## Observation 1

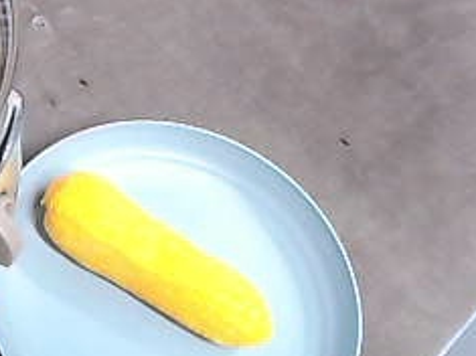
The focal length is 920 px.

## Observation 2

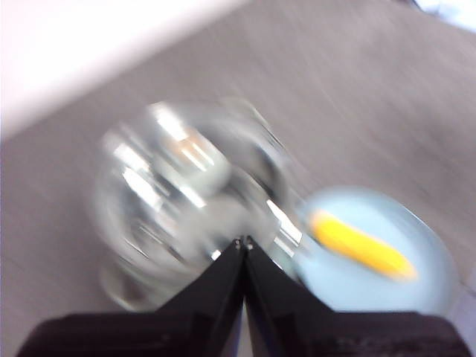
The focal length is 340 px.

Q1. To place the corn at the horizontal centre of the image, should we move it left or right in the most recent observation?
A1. Left

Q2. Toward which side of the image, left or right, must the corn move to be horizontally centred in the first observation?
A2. Right

